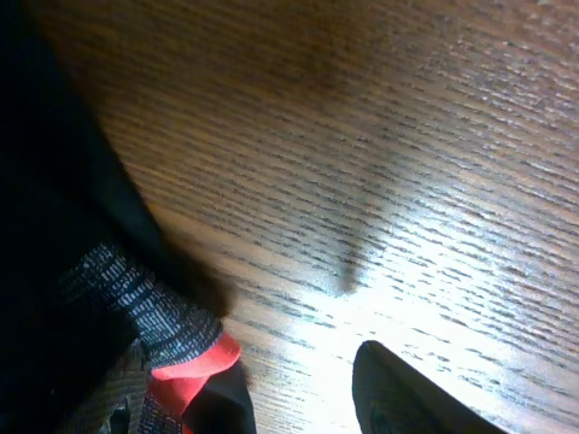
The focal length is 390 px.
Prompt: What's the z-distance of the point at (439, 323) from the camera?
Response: 11.3 cm.

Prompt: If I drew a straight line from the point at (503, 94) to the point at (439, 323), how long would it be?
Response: 6.2 cm.

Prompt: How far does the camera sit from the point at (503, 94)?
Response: 8.4 cm.

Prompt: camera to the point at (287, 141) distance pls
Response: 9.0 cm.

